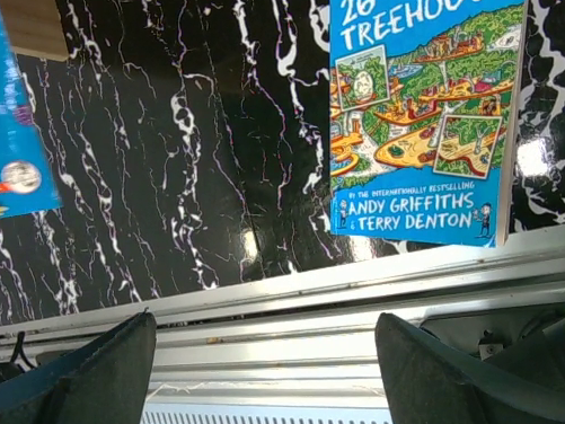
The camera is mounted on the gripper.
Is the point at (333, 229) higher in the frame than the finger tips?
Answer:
Yes.
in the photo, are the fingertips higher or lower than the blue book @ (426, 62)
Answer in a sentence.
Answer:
The fingertips are lower in the photo.
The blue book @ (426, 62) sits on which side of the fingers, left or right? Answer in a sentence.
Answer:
In the photo, the blue book @ (426, 62) is found to the right of the gripper.
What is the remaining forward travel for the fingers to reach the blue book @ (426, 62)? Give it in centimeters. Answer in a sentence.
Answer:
Depth-wise, along the approach, the blue book @ (426, 62) lies in front of the fingers by 21.4 centimeters.
